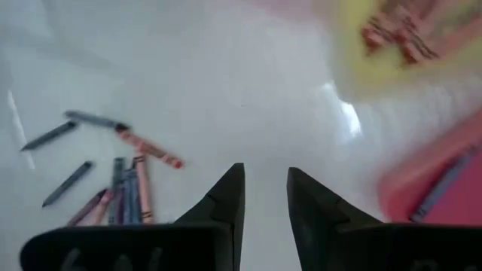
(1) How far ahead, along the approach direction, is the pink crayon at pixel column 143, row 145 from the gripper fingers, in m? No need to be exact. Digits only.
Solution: 0.15
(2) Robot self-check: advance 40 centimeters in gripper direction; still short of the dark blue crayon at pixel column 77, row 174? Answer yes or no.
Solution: no
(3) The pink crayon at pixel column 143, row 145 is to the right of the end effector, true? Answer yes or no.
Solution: no
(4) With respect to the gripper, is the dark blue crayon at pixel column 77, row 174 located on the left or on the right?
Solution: left
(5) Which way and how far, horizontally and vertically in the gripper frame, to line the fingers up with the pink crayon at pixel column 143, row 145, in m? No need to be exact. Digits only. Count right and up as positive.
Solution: (-0.12, -0.05)
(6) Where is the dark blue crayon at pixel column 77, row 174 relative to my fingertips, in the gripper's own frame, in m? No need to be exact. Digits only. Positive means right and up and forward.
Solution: (-0.21, -0.09, 0.17)
